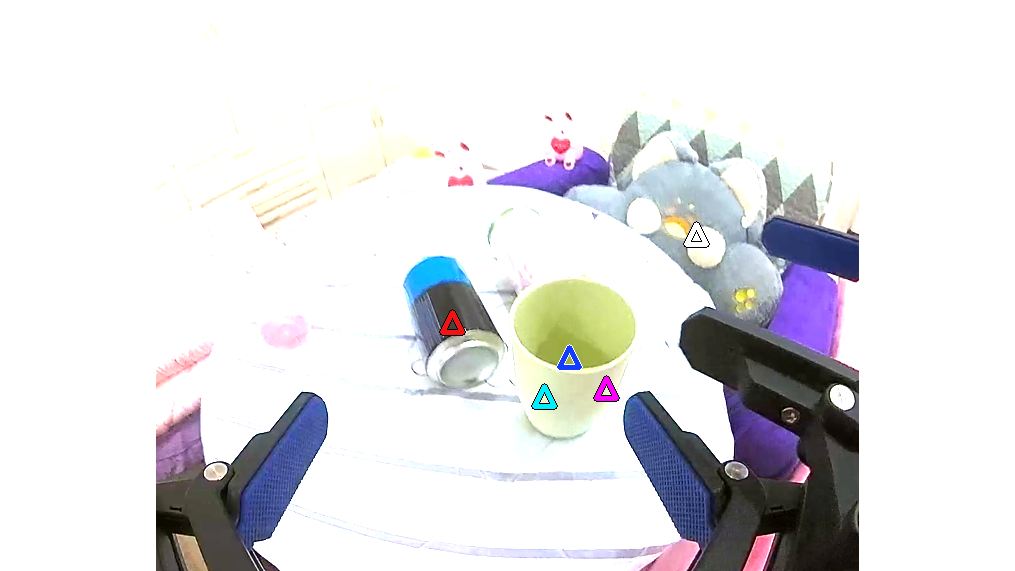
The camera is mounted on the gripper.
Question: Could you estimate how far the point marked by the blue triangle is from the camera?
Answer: Maybe 26.9 centimetres.

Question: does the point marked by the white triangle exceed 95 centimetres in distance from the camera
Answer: nope

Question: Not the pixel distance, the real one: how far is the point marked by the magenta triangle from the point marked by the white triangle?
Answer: Close to 68.7 centimetres.

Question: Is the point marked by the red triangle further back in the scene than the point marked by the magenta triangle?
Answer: yep

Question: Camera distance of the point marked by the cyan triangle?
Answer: 20.5 centimetres from the camera.

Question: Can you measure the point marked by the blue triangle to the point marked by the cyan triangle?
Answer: I'd say 7.0 centimetres.

